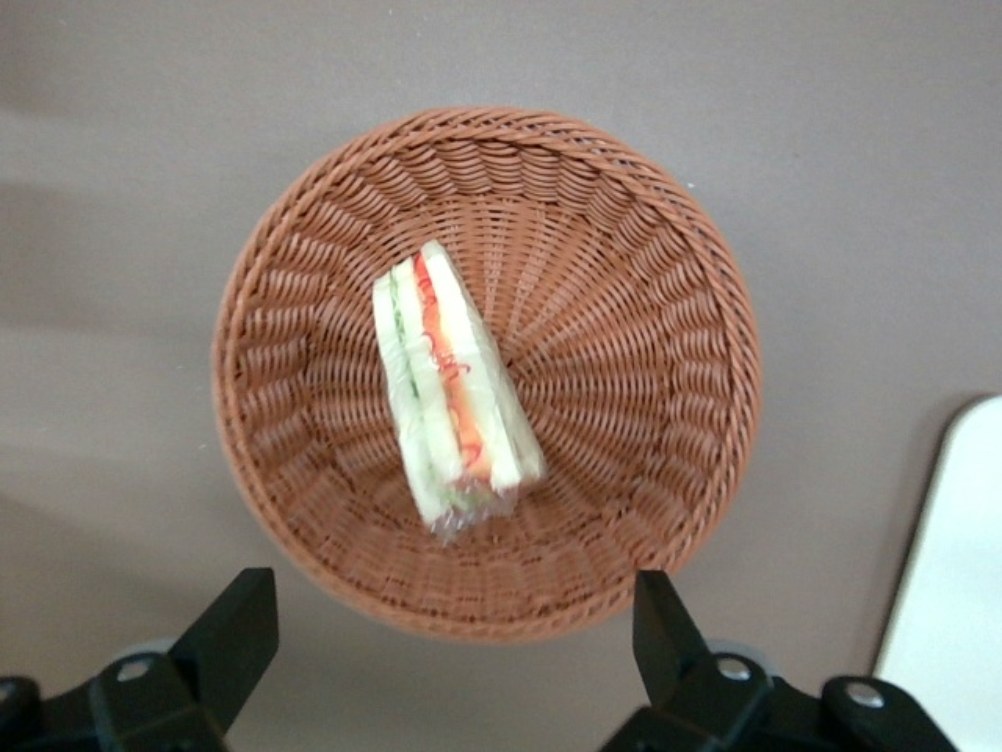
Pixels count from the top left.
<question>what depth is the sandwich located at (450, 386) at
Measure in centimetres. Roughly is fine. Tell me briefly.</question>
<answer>Roughly 28 centimeters from the viewpoint.</answer>
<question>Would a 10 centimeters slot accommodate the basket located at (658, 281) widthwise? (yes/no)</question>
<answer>no</answer>
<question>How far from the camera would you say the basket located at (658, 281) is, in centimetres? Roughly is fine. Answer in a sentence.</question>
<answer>The basket located at (658, 281) sits about 34 centimeters away.</answer>
